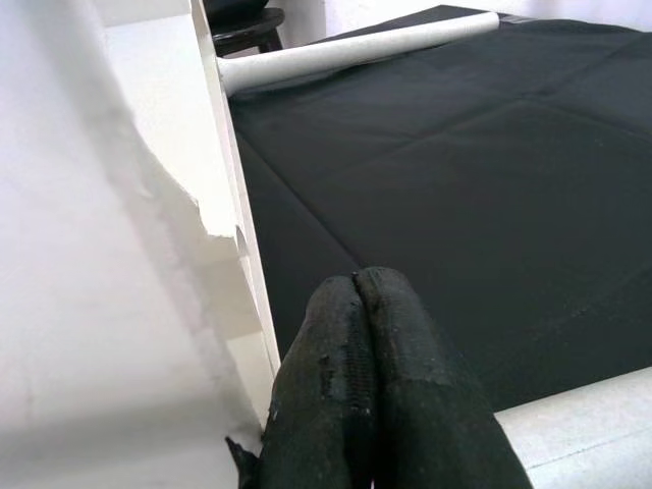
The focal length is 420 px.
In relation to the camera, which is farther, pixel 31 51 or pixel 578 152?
pixel 578 152

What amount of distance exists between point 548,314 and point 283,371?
26.1cm

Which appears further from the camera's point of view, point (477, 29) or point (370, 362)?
point (477, 29)

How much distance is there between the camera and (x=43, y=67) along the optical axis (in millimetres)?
78

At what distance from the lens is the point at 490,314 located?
285 mm

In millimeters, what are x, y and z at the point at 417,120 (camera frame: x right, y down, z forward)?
(116, -163, 551)

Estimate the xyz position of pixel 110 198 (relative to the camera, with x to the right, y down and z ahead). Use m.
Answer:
(-0.043, -0.009, 0.082)

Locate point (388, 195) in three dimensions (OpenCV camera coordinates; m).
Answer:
(0.061, -0.050, 0.431)

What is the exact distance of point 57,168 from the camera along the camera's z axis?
0.260ft

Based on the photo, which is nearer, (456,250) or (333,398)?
(333,398)

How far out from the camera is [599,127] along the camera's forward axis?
47.5 centimetres

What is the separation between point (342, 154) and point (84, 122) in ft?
1.448

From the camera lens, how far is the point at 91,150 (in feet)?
0.265

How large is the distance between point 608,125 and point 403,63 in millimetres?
367

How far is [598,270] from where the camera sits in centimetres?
30.0

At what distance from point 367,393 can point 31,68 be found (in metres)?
0.083

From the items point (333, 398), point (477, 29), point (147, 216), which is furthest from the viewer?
point (477, 29)

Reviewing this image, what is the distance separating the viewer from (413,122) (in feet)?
1.797

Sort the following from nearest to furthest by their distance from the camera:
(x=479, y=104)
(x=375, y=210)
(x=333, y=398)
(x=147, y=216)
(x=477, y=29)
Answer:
1. (x=333, y=398)
2. (x=147, y=216)
3. (x=375, y=210)
4. (x=479, y=104)
5. (x=477, y=29)

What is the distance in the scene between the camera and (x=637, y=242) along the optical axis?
0.315 m

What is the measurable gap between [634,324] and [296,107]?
0.537 meters

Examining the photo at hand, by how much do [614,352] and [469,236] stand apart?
0.142 metres

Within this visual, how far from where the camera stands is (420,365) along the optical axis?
6.4 cm
